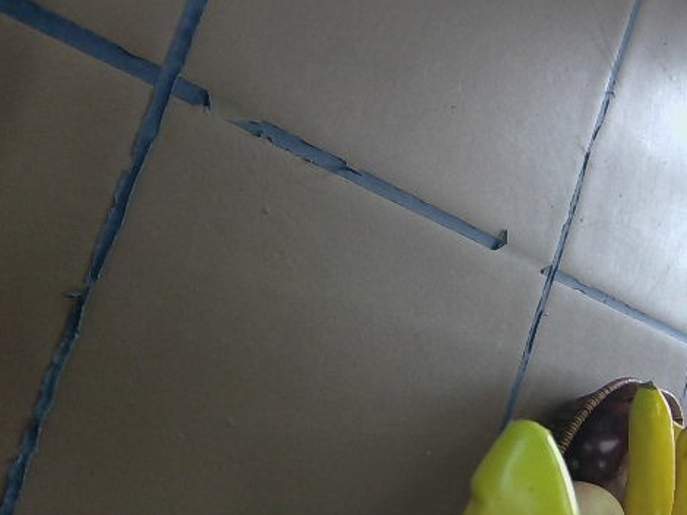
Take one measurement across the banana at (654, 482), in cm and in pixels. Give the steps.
Actual size ≈ 3.9 cm
Edges: (629, 479), (674, 485)
Apparent size = sqrt((674 - 629)^2 + (485 - 479)^2) = 45 px
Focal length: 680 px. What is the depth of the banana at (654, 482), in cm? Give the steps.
Distance from the camera = focal length * actual size / apparent size = 680 * 3.9 / 45 = 58.9 cm
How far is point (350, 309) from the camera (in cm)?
44.3
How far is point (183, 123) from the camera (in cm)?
34.1
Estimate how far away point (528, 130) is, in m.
0.548
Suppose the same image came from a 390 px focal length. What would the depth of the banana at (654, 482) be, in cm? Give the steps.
Distance from the camera = focal length * actual size / apparent size = 390 * 3.9 / 45 = 33.8 cm
